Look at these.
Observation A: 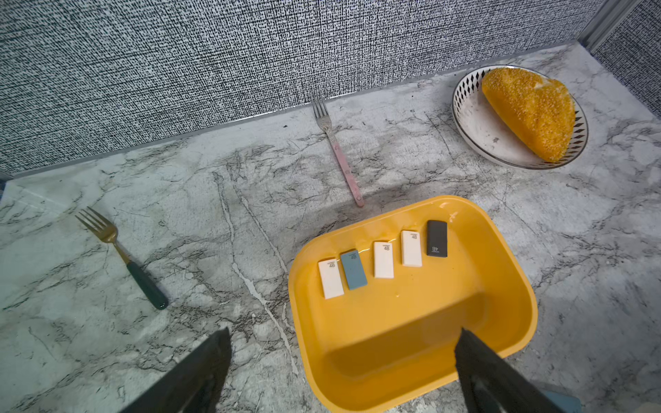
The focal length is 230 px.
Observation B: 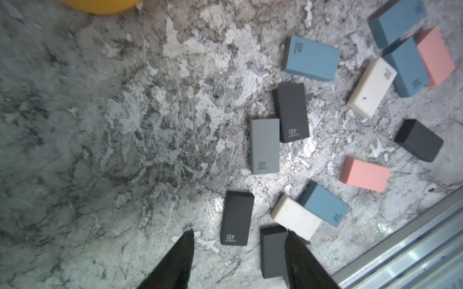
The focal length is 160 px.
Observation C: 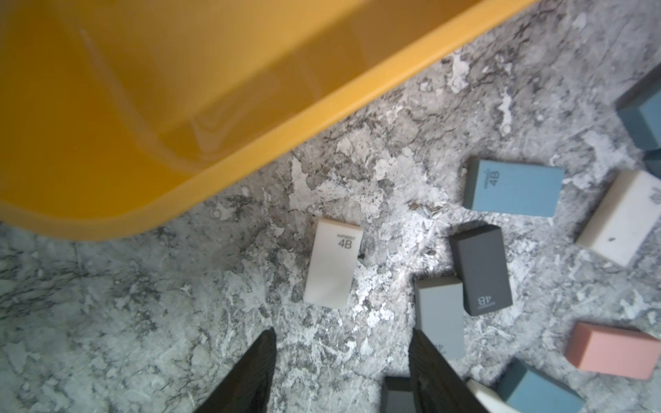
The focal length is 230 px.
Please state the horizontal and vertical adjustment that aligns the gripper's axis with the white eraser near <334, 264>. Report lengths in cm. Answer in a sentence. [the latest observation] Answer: Shift 0.2 centimeters left and 0.9 centimeters up.
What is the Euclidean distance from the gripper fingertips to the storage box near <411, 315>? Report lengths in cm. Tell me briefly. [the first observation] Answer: roughly 22.3 centimeters
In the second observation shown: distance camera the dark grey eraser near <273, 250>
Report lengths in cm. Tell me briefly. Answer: Depth: 8.1 centimeters.
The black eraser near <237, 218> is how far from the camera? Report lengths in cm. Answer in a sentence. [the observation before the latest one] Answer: The black eraser near <237, 218> sits about 14.1 centimeters away.
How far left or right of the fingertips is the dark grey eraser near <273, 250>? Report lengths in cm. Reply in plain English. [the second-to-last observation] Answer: 1.8 centimeters right to line up with the dark grey eraser near <273, 250>.
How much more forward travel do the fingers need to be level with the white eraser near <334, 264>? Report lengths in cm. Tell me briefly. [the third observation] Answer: Something like 3.5 centimeters.
